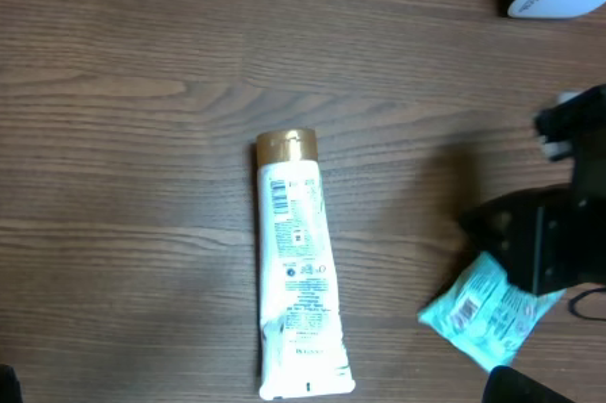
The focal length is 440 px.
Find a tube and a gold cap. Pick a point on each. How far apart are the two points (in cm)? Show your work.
Tube: at (306, 368), depth ≈ 34.1 cm
Gold cap: at (288, 145), depth ≈ 33.1 cm
Gap in the image plane ≈ 17.2 cm
Depth gap = 34.1 − 33.1 = 1.0 cm
Straight-line distance = √(gap in the image plane² + depth gap²) = √(17.2² + 1.0²) = 17.2 cm
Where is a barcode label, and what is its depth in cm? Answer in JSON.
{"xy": [279, 188], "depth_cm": 33.0}
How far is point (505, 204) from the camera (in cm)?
32.1
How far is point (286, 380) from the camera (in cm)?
34.4
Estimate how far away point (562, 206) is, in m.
0.278
